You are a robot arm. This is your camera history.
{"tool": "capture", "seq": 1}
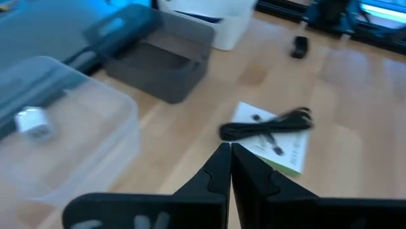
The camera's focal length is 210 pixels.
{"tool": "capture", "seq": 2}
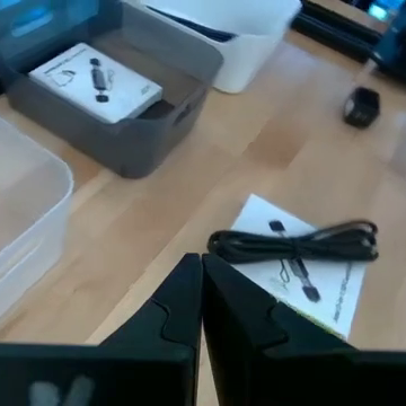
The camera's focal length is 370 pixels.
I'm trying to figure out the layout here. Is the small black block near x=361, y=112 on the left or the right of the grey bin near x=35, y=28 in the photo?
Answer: right
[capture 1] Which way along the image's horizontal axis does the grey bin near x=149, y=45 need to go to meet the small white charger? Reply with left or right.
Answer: left
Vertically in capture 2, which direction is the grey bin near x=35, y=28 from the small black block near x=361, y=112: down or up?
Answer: up
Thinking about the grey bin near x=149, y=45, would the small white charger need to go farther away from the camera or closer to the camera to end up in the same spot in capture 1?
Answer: farther
